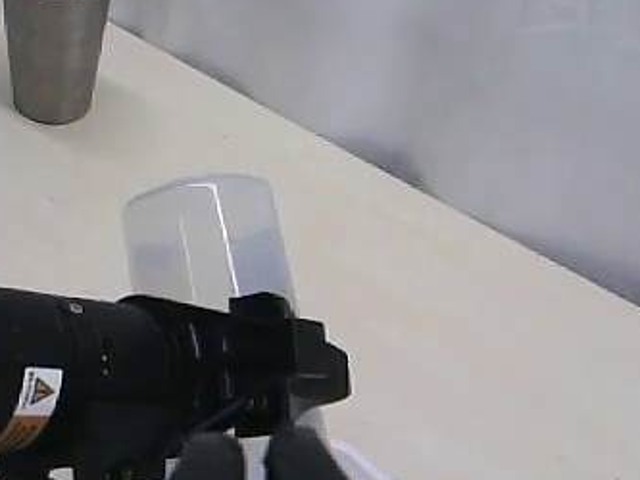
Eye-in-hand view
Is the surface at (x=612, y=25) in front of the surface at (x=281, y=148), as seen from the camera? Yes.
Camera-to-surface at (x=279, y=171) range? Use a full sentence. As far as I can tell, the surface at (x=279, y=171) is 29.5 in from the camera.
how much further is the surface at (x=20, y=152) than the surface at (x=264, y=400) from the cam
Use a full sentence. Along the optical axis, the surface at (x=20, y=152) is offset behind the surface at (x=264, y=400) by 12.8 in.
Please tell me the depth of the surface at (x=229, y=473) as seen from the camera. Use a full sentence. The surface at (x=229, y=473) is at a depth of 3.9 in.
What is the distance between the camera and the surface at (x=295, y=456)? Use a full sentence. Measured from the camera, the surface at (x=295, y=456) is 4.1 in away.
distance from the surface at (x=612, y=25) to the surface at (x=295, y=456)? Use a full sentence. Going straight from the surface at (x=612, y=25) to the surface at (x=295, y=456) covers 23.0 in.
